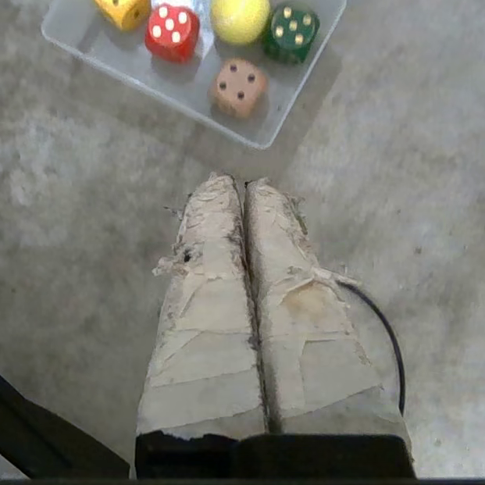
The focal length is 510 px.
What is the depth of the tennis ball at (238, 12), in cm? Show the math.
Real size ≈ 6.1 cm
Opposite edges: (211, 12), (269, 12)
Apparent size = 269 − 211 = 58 px
Distance from the camera = focal length × real size ÷ apparent size = 510 × 6.1 ÷ 58 = 53.6 cm
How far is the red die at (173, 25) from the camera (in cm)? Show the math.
Real size ≈ 5.5 cm
Opposite edges: (167, 59), (177, 6)
Apparent size = √((177 − 167)² + (59 − 6)²) = 54 px
Distance from the camera = focal length × real size ÷ apparent size = 510 × 5.5 ÷ 54 = 51.9 cm
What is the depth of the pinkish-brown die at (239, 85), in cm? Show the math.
Real size ≈ 5.6 cm
Opposite edges: (225, 113), (251, 63)
Apparent size = √((251 − 225)² + (113 − 63)²) = 56 px
Distance from the camera = focal length × real size ÷ apparent size = 510 × 5.6 ÷ 56 = 51.0 cm
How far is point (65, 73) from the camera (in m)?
0.582
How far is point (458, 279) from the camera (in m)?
0.553
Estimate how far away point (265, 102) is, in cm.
56.2
